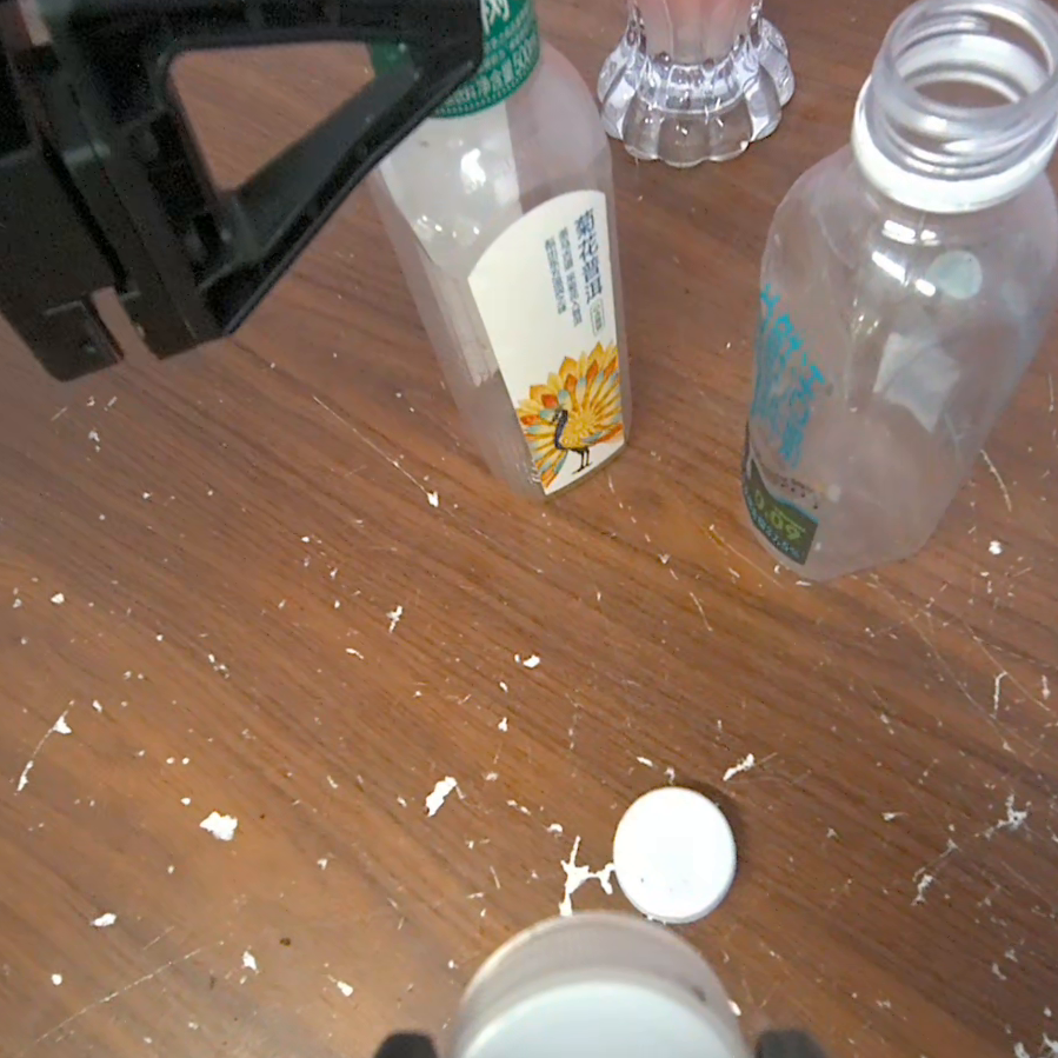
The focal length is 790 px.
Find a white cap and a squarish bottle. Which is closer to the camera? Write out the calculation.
White cap: at (677, 843), depth ≈ 26.8 cm
Squarish bottle: at (912, 270), depth ≈ 17.9 cm
Depths: 17.9 < 26.8
Closer: squarish bottle
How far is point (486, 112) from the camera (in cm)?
19.9
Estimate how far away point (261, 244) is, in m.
0.167
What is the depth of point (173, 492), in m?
0.350
